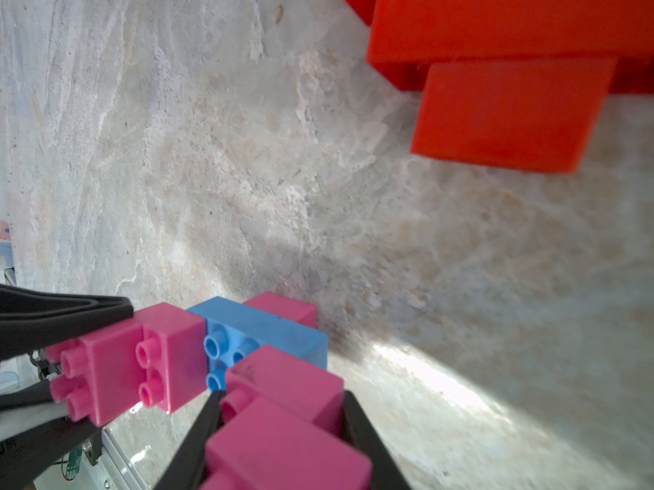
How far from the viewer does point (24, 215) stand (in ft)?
1.136

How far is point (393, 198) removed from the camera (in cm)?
11.0

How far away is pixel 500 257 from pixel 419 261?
24 millimetres

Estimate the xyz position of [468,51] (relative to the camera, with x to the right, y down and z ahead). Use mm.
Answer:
(30, -39, 66)

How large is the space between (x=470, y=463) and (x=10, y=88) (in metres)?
0.546

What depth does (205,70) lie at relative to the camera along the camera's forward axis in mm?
144

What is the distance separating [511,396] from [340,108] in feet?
0.366

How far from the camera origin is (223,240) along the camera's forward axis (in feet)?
0.519

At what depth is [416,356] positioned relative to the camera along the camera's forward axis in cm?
11.6

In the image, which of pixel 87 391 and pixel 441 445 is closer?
pixel 87 391

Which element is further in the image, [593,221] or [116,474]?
[116,474]

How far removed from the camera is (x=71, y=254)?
0.919 feet

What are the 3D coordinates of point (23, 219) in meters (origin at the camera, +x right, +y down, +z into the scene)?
(-0.435, -0.034, 0.356)

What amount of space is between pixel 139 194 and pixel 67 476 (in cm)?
41.6

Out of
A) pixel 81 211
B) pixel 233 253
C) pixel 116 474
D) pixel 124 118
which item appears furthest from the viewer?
pixel 116 474

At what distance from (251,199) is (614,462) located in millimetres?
152

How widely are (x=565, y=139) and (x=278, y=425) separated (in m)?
0.082

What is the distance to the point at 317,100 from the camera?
0.118 metres

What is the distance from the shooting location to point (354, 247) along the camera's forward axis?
12.1cm

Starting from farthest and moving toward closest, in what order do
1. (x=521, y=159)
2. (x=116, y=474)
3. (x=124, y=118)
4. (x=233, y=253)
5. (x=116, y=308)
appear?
(x=116, y=474) > (x=124, y=118) > (x=233, y=253) > (x=116, y=308) > (x=521, y=159)

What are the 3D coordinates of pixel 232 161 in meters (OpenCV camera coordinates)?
(-0.051, -0.041, 0.145)

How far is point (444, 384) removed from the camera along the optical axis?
11.3 cm
